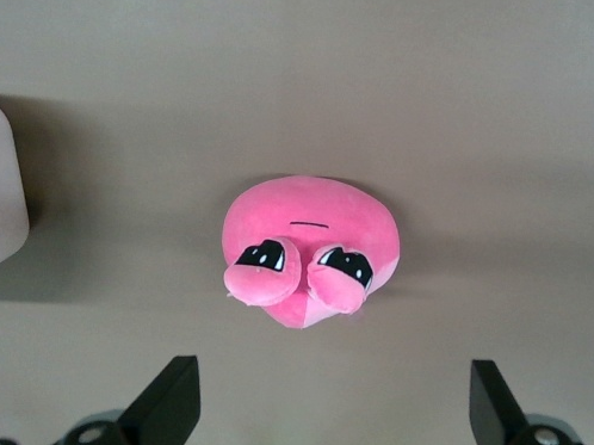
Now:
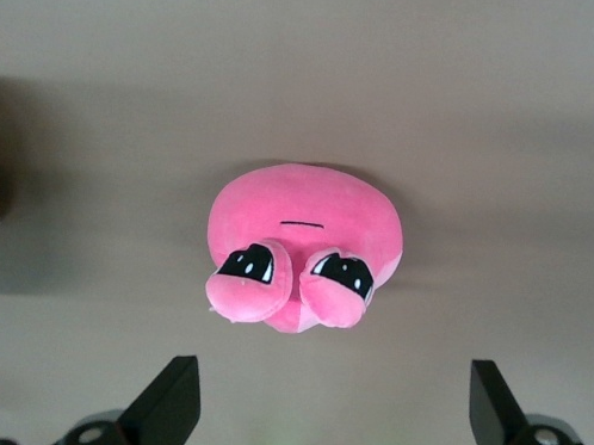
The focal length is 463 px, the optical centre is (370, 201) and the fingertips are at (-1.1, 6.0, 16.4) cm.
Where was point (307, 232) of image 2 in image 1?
[313, 231]
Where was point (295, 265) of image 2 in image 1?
[303, 258]
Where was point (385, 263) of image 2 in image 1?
[384, 264]
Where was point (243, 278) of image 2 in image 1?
[258, 267]
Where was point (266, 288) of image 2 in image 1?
[278, 275]
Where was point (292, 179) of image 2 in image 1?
[301, 187]
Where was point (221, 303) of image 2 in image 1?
[238, 288]
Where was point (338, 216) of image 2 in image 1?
[341, 218]
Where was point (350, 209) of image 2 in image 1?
[352, 213]
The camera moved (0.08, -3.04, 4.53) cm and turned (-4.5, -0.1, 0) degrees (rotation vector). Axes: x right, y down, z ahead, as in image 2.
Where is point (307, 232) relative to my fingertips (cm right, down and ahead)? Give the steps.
Match in image 1: (313, 231)
Lens distortion: small
Without the rotation = (313, 231) rotated by (4.5, 0.1, 0) degrees = (314, 195)
Shift in y = 195 - 232 = -37 px
Pixels from centre = 195 - 201 = -6 px
Depth = (focal length × move down - pixels from centre × move ahead) / shift = (463 × (-3.04) - (-6) × 4.53) / (-37) = (-1407.52 - (-27.18)) / (-37) = -1380.34 / (-37) = 37.3 cm
Right of the camera = (x - centre x) × depth / focal length = (307 - 370) × 37.3 / 463 = -5.1 cm
Down from the camera = (y - centre y) × depth / focal length = (232 - 201) × 37.3 / 463 = 2.5 cm
From the fingertips = (right, down, depth) - fingertips = (-5.1, 2.5, 37.3) - (-1.1, 6.0, 16.4) = (-4.0, -3.5, 20.9) cm
Between the fingers? no
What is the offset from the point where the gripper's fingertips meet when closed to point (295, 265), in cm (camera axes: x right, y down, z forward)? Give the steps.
Match in image 1: (303, 258)
Lens distortion: small
Without the rotation = (303, 258) rotated by (4.5, 0.1, 0) degrees = (304, 221)
Shift in y = 221 - 265 = -44 px
Pixels from centre = 221 - 201 = 20 px
Depth = (focal length × move down - pixels from centre × move ahead) / shift = (463 × (-3.04) - 20 × 4.53) / (-44) = (-1407.52 - 90.6) / (-44) = -1498.12 / (-44) = 34.0 cm
Right of the camera = (x - centre x) × depth / focal length = (295 - 370) × 34.0 / 463 = -5.5 cm
Down from the camera = (y - centre y) × depth / focal length = (265 - 201) × 34.0 / 463 = 4.7 cm
From the fingertips = (right, down, depth) - fingertips = (-5.5, 4.7, 34.0) - (-1.1, 6.0, 16.4) = (-4.4, -1.3, 17.6) cm
Between the fingers? no
